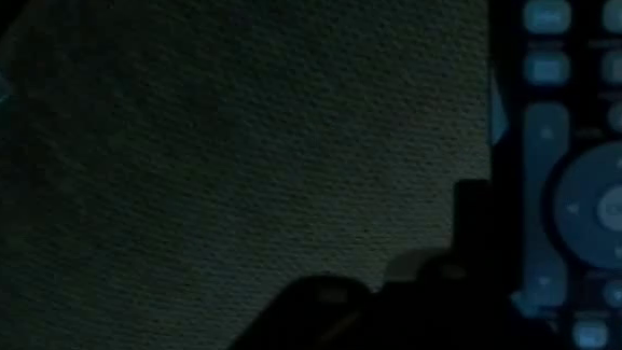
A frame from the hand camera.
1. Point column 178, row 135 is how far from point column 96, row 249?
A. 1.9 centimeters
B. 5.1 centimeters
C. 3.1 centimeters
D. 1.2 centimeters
B
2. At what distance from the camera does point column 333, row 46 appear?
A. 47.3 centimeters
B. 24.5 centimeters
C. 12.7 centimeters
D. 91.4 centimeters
B
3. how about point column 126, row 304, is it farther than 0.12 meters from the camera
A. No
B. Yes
B
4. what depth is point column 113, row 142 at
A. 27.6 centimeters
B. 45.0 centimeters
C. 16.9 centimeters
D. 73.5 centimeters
A
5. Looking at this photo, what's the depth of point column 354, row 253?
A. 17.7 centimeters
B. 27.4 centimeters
B
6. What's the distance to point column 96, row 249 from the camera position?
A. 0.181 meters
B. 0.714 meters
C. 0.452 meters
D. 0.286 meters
D
